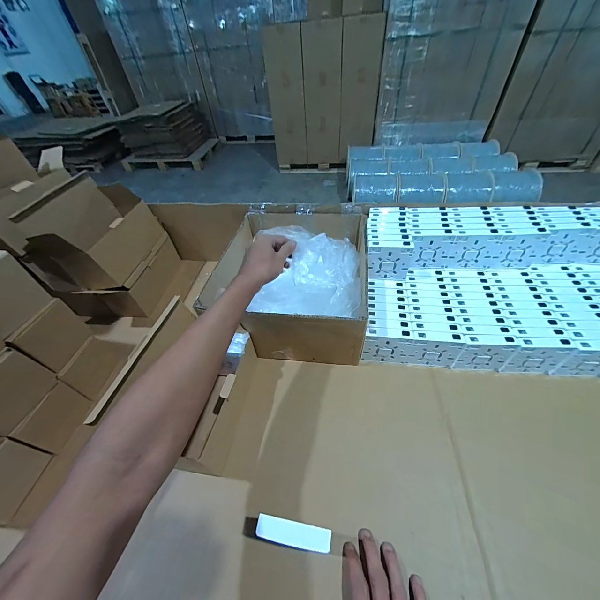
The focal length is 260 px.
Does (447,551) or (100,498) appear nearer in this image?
(100,498)

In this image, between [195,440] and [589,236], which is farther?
[589,236]

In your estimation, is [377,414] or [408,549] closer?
[408,549]

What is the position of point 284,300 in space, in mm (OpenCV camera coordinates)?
(-33, 1, 562)

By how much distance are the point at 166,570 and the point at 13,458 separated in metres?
0.333

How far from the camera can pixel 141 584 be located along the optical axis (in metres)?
0.332

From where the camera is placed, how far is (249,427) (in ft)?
1.496

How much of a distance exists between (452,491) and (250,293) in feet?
1.364

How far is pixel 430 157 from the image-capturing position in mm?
2346

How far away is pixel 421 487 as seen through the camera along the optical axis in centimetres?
39.5

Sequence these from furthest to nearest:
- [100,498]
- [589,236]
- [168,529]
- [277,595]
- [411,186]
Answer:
[411,186]
[589,236]
[168,529]
[277,595]
[100,498]

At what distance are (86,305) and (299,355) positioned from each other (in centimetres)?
53.8

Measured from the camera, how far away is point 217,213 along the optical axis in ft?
2.171

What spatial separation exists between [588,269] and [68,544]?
870 mm

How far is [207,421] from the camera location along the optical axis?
462 millimetres

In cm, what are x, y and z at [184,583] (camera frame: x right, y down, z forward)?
(-14.7, 36.1, 33.4)

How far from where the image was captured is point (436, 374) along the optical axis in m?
0.518

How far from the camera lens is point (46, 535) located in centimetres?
17.5

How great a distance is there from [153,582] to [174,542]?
3.9 cm

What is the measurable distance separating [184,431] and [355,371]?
13.67 inches

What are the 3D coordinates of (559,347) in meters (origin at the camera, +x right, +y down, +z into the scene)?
(0.435, 0.080, 0.440)

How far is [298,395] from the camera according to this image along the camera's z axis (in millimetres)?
495

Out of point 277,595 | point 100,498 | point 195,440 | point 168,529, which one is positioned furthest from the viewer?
point 195,440
